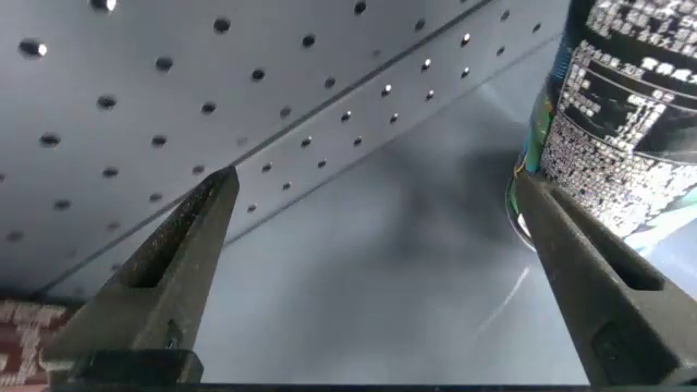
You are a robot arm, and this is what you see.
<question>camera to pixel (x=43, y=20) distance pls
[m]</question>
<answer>Roughly 0.101 metres from the viewpoint.</answer>
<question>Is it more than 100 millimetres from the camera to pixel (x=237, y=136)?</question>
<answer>yes</answer>
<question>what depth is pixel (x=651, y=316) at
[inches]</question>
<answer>The depth is 2.8 inches.</answer>
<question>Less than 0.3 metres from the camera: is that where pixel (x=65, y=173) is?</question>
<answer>yes</answer>
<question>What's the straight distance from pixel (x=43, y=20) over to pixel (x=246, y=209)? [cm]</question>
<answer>Around 12.3 centimetres.</answer>
